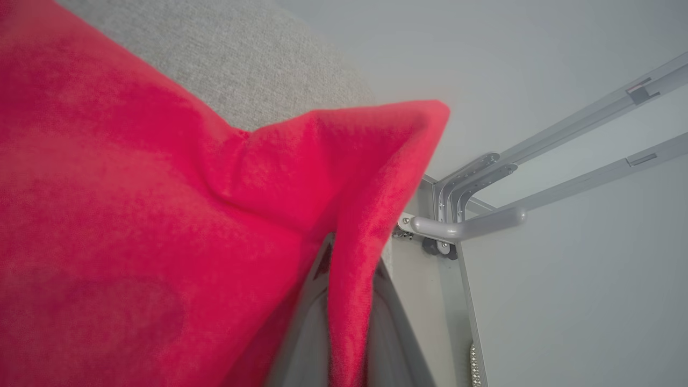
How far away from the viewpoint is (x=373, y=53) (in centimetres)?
48.3

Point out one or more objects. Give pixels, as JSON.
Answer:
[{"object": "garment", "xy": [162, 226]}]

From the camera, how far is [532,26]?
415 millimetres

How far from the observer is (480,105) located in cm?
54.6

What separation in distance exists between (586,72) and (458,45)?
0.243 m

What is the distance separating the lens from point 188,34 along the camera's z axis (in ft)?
0.426

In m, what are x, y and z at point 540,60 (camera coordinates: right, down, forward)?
(0.356, -0.237, 0.460)

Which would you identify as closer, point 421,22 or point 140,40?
point 140,40

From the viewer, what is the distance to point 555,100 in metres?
0.511

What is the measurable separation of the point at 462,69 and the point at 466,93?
0.178 feet

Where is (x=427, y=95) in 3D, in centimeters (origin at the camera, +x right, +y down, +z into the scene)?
(17.4, -19.7, 53.7)

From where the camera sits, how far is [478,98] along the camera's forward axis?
53.3 cm

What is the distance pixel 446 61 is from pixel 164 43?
0.488m

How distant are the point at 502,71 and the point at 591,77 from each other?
162 millimetres

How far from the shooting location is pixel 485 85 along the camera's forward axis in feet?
1.674

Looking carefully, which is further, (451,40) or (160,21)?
(451,40)

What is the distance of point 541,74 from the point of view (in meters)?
0.479
